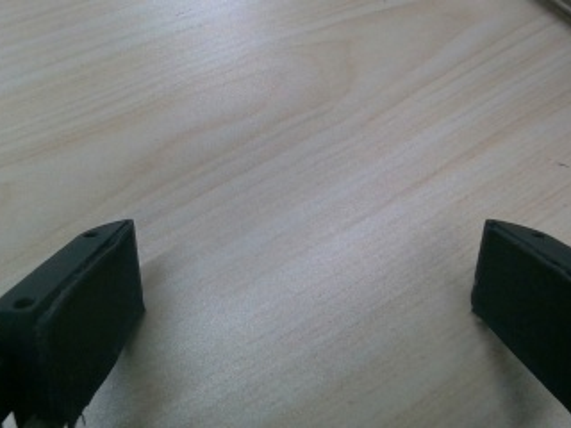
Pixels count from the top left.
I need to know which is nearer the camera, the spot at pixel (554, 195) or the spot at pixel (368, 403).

The spot at pixel (368, 403)

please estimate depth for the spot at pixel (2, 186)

11.3 cm

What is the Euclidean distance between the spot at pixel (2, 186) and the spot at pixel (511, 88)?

17.1 cm

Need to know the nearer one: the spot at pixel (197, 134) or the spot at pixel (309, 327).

The spot at pixel (309, 327)

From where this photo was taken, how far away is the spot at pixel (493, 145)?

12.7 cm

